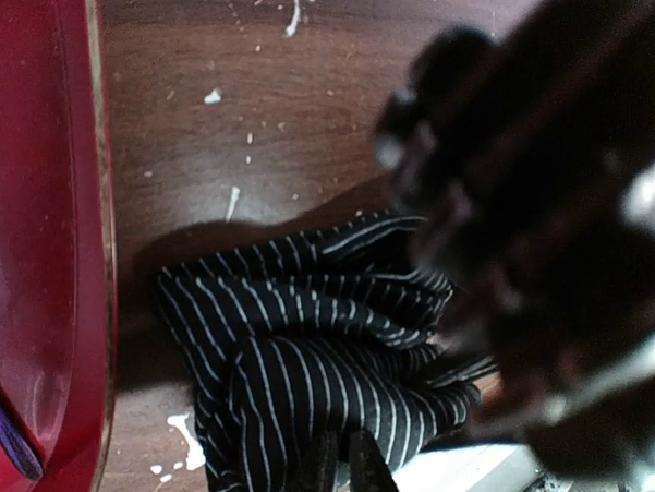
Q: Estimate the true distance between the underwear near (308, 355) and the red tray near (36, 256).
A: 76 mm
Q: Estimate the true distance between the spot at pixel (146, 356) and the spot at pixel (380, 296).
A: 76 mm
Q: Estimate the true distance between the spot at pixel (74, 436) and the spot at pixel (207, 179).
A: 86 mm
Q: Estimate the true distance between the spot at pixel (269, 347) and the spot at pixel (457, 392).
A: 62 mm
Q: Could you check which is nearer to the camera, the red tray near (36, 256) or the spot at pixel (380, 296)?
A: the red tray near (36, 256)
